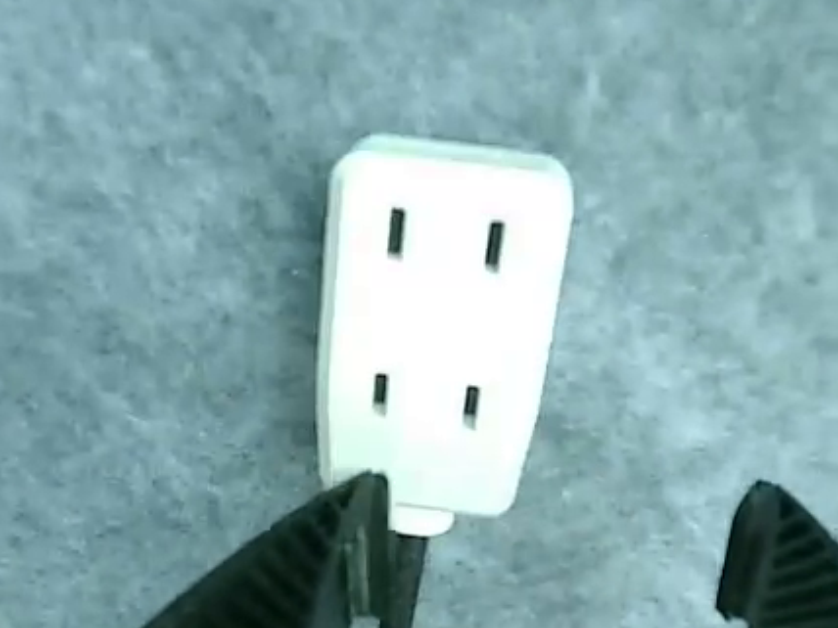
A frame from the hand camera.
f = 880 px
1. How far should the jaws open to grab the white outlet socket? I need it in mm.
30
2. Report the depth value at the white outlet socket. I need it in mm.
113
